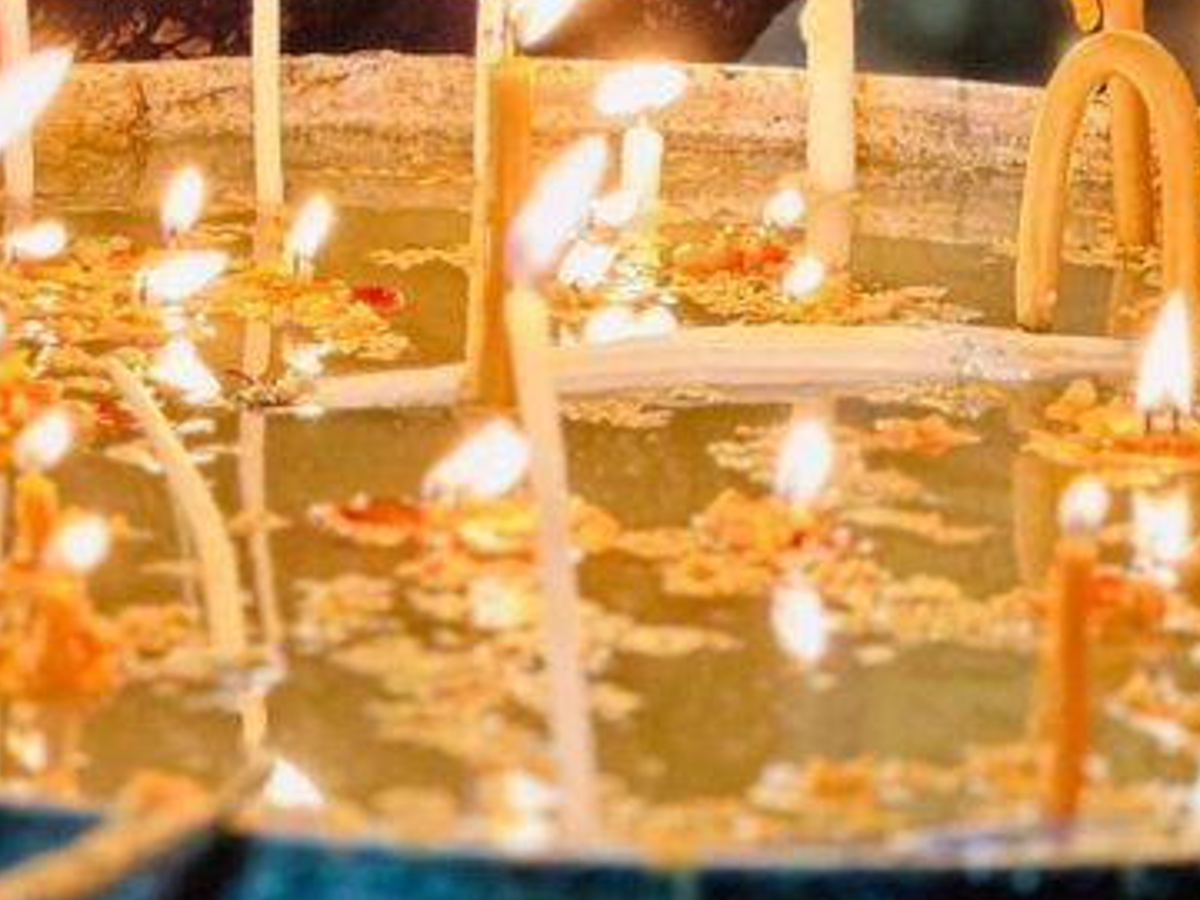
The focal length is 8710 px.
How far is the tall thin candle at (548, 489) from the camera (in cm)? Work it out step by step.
Endpoints: (566, 150), (562, 842)
Actual size ≈ 12.7 cm
Apparent size = √((566 - 562)² + (842 - 150)²) = 692 px
Depth = focal length · actual size / apparent size = 8710 · 12.7 / 692 = 159.9 cm
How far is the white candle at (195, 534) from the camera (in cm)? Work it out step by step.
Endpoints: (130, 363), (237, 670)
Actual size ≈ 6.5 cm
Apparent size = √((237 - 130)² + (670 - 363)²) = 325 px
Depth = focal length · actual size / apparent size = 8710 · 6.5 / 325 = 174.2 cm
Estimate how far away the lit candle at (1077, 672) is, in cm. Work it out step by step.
Endpoints: (1082, 477), (1055, 827)
Actual size ≈ 6.5 cm
Apparent size = √((1082 - 1055)² + (827 - 477)²) = 351 px
Depth = focal length · actual size / apparent size = 8710 · 6.5 / 351 = 161.3 cm
